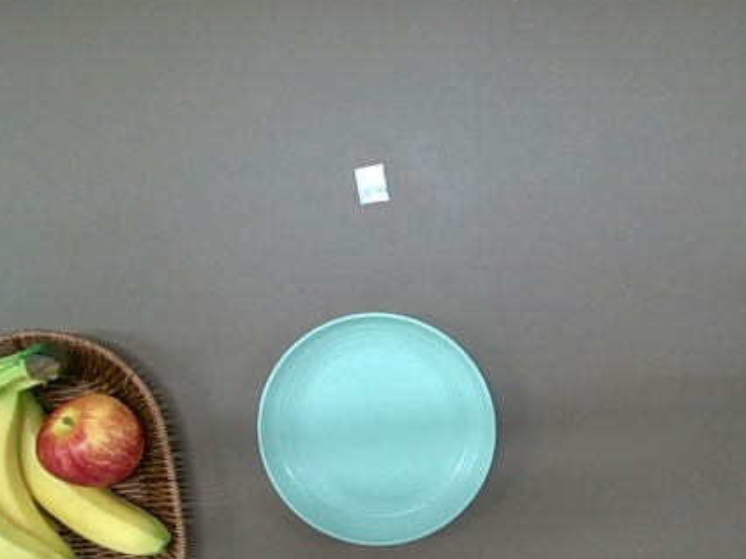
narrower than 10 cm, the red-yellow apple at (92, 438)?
Yes.
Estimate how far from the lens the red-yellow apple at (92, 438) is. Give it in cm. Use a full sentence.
The red-yellow apple at (92, 438) has a depth from the camera of 52.4 cm.
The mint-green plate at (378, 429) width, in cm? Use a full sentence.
Width-wise, the mint-green plate at (378, 429) comes in at 19.7 cm.
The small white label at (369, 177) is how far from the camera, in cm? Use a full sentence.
Measured from the camera, the small white label at (369, 177) is 56.5 cm away.
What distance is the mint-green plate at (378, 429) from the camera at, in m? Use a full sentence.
The distance between the lens and the mint-green plate at (378, 429) is 0.589 m.
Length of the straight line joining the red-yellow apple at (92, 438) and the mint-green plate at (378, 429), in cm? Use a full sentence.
Taking depth into account, the red-yellow apple at (92, 438) and the mint-green plate at (378, 429) are 22.6 cm apart.
